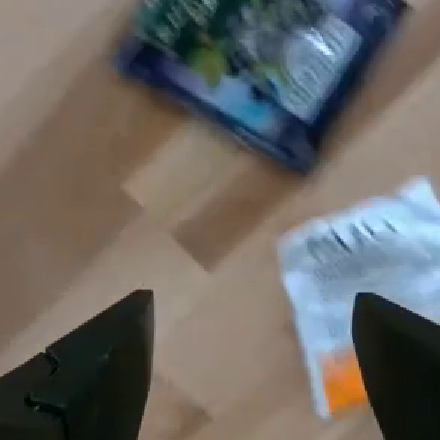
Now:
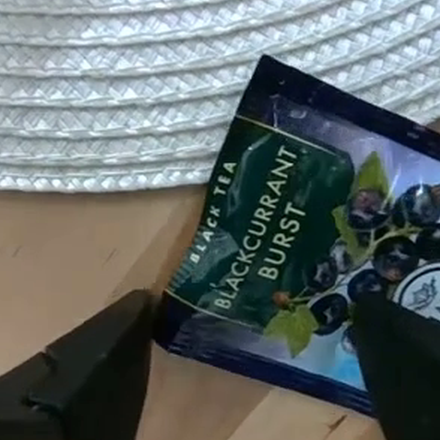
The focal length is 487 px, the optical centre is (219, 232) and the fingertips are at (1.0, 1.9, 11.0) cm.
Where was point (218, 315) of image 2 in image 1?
[160, 45]
